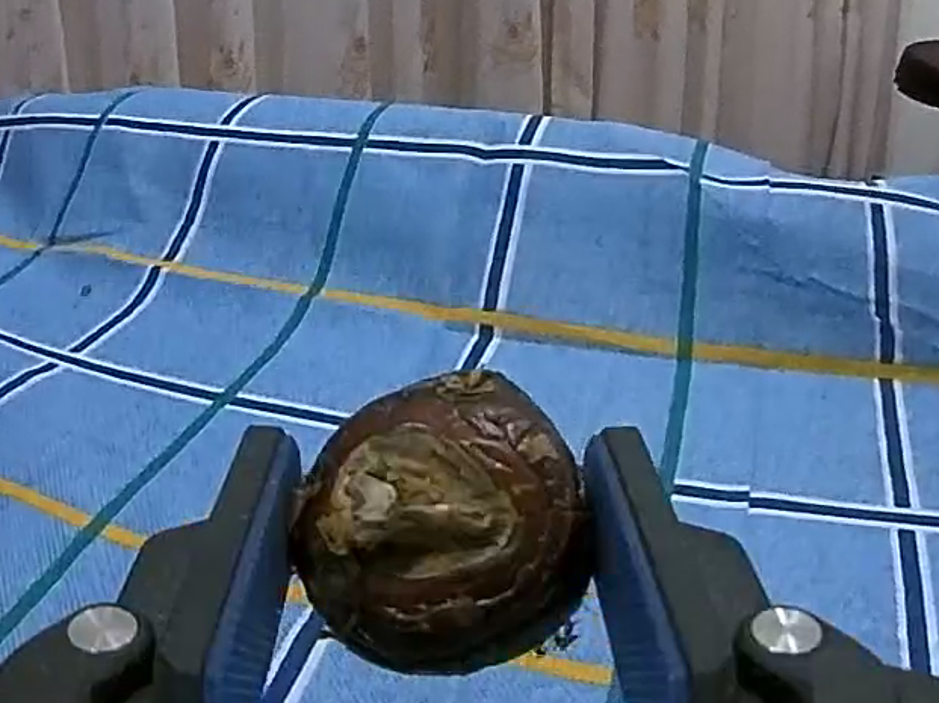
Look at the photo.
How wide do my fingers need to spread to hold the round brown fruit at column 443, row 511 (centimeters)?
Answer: Approximately 3.5 centimetres
